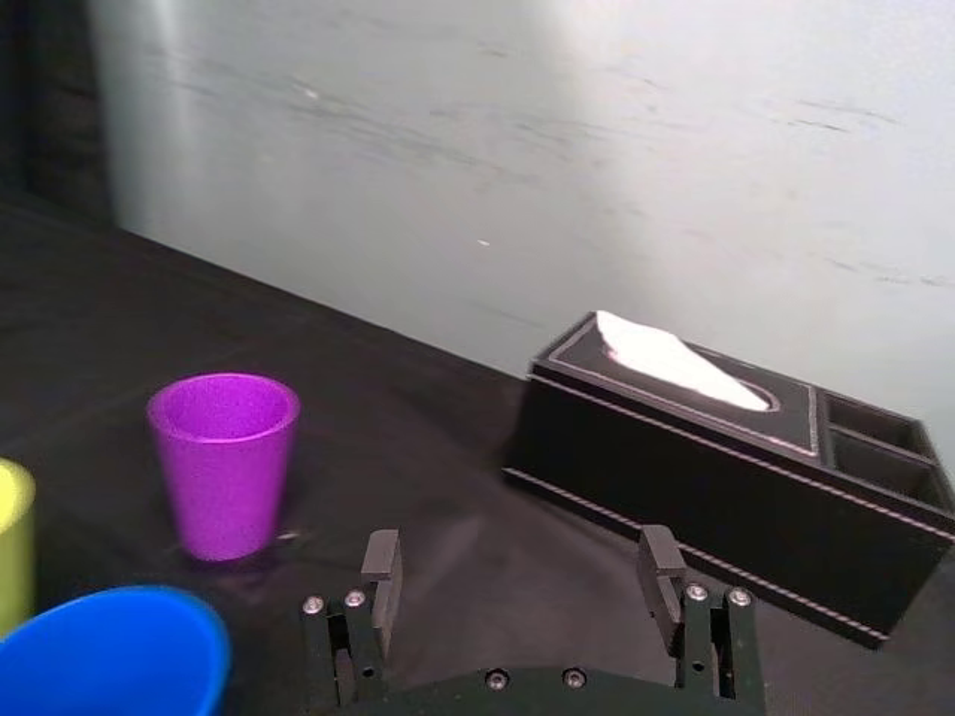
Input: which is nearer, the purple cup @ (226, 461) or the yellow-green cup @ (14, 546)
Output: Depth-wise, of the purple cup @ (226, 461) and the yellow-green cup @ (14, 546), the nearer is the yellow-green cup.
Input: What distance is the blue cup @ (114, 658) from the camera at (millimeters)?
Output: The camera sees the blue cup @ (114, 658) at a depth of 187 millimeters.
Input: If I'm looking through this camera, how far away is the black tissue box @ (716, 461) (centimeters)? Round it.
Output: Along the camera's viewing axis, the black tissue box @ (716, 461) is 33 centimeters out.
